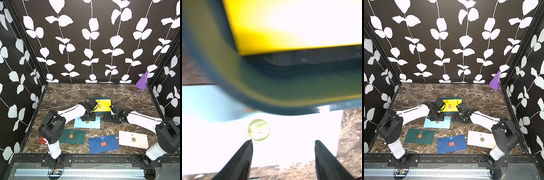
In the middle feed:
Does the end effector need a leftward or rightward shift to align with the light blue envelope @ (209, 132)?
left
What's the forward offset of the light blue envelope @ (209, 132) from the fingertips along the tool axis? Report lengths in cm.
2.2 cm
